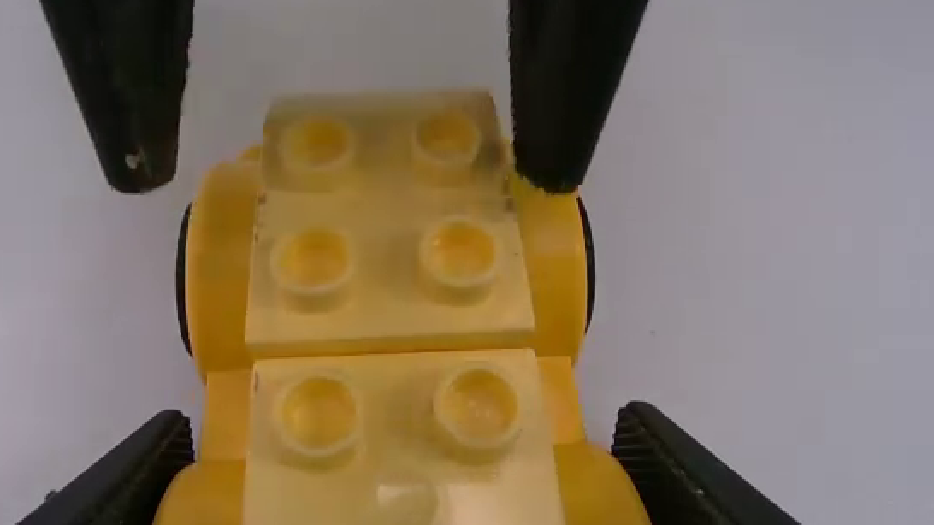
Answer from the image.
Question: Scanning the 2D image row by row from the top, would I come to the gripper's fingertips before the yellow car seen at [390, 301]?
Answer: No

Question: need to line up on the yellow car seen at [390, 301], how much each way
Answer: Left 0.002 m, then up 0.028 m

